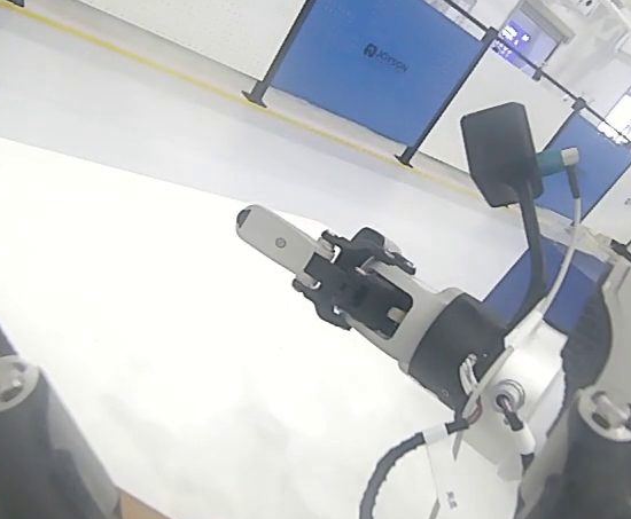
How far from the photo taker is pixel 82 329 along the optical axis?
40.3 cm

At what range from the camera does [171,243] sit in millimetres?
558

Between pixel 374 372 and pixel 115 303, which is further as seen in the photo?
pixel 374 372

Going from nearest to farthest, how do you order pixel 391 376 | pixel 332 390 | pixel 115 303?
pixel 115 303, pixel 332 390, pixel 391 376

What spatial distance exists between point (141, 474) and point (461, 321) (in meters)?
0.213

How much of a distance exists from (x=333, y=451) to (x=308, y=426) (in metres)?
0.028

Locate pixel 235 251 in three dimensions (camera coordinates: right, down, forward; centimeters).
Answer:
(-8.8, -0.9, 61.5)

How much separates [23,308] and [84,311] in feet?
0.144

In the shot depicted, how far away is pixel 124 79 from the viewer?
2698mm

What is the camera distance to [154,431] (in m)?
0.368

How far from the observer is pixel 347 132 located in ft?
13.630

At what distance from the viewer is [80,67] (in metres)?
2.540

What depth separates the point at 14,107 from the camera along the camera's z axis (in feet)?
6.407

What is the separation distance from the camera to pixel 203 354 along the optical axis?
17.77 inches

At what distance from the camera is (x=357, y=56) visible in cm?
361.2

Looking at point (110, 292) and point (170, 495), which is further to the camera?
point (110, 292)

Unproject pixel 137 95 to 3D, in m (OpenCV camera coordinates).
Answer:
(-0.866, -0.797, 2.635)

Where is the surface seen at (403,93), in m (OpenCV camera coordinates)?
(0.642, -1.214, 3.966)

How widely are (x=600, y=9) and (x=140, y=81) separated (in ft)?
18.814

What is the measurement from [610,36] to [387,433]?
23.629 feet

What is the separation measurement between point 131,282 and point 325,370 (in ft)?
0.642

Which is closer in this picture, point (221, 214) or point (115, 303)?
point (115, 303)

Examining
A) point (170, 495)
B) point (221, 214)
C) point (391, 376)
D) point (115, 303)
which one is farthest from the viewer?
point (221, 214)
